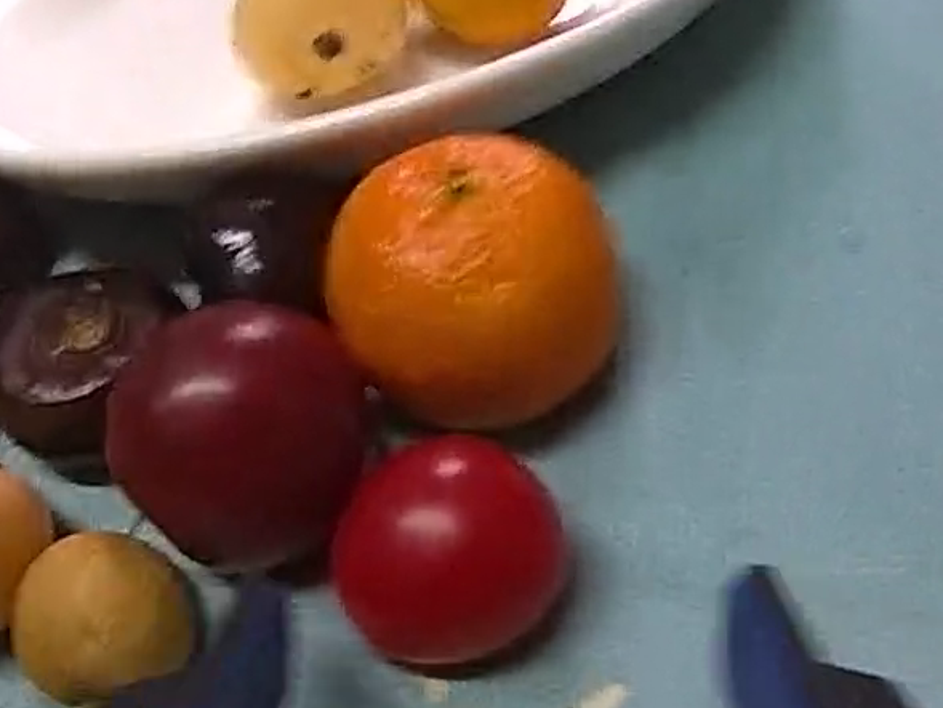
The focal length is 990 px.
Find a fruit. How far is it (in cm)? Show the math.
Location: (473, 274)
Endpoints: (325, 282), (617, 282)
Size in the image = 617 - 325 = 292 px
Real size ~ 4.4 cm
Distance = focal length * real size / size in the image = 990 * 4.4 / 292 = 14.9 cm
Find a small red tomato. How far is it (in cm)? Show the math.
Location: (445, 556)
Endpoints: (341, 605), (551, 500)
Size in the image = sqrt((551 - 341)**2 + (605 - 500)**2) = 235 px
Real size ~ 3.1 cm
Distance = focal length * real size / size in the image = 990 * 3.1 / 235 = 13.1 cm
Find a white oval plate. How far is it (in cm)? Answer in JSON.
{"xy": [72, 58], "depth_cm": 25.2}
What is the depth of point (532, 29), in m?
0.21
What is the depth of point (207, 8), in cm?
25.4
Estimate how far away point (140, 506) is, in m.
0.14
